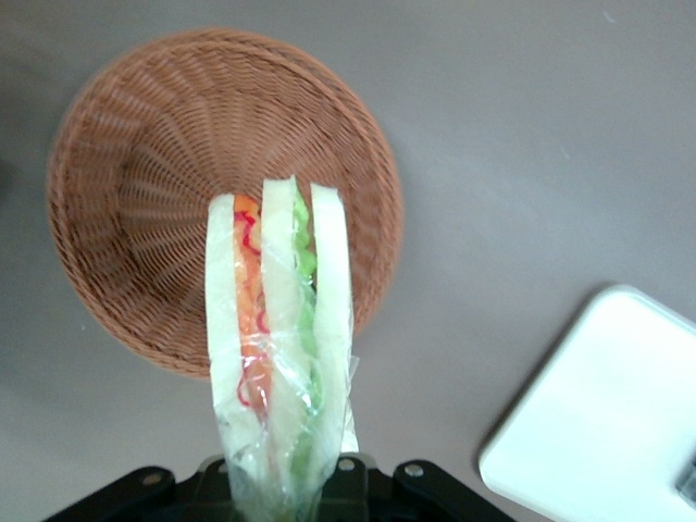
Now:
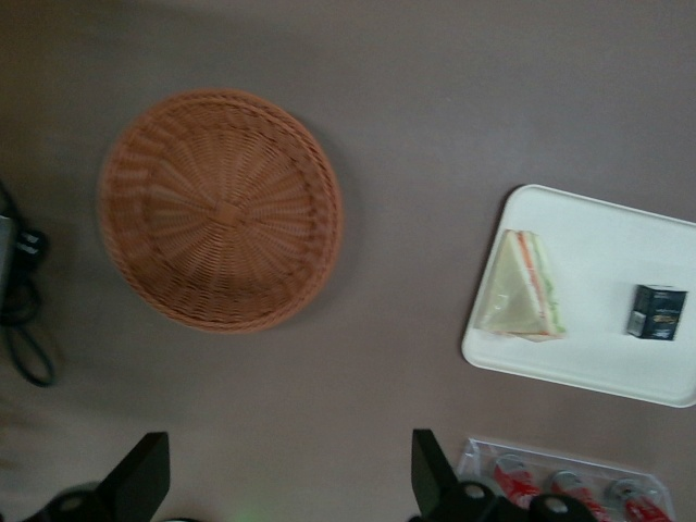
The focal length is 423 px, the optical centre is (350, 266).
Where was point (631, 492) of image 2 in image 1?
out of view
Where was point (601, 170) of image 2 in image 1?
out of view
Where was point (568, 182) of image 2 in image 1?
[669, 296]
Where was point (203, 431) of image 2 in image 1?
hidden
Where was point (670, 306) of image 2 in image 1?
out of view
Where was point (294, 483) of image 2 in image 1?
out of view
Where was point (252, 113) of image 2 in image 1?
[316, 91]
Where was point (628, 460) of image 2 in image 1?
out of view
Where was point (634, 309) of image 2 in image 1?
[693, 465]
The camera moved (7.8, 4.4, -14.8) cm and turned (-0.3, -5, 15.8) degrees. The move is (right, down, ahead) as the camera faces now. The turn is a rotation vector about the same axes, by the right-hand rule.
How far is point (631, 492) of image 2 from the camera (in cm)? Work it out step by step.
Match in image 1: out of view, so can't triangulate
Depth ~ 66.0 cm
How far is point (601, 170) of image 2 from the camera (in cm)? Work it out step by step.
Match in image 1: out of view, so can't triangulate
Depth ~ 55.2 cm
